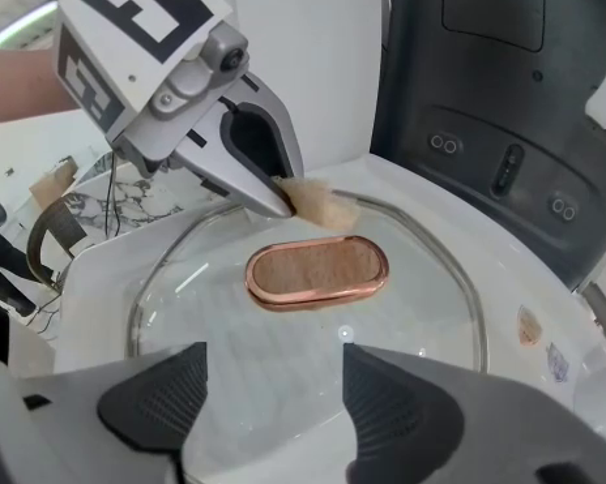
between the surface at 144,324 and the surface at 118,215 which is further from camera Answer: The surface at 118,215.
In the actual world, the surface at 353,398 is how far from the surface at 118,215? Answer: That's roughly 65 centimetres.
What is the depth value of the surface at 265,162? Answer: I'd estimate 16 centimetres.
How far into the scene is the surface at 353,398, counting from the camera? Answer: The camera is 7 centimetres from the surface at 353,398.
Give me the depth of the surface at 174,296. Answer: The depth is 17 centimetres.
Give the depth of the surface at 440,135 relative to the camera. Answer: It's 30 centimetres away.
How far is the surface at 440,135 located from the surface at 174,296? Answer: Best guess: 47 centimetres.
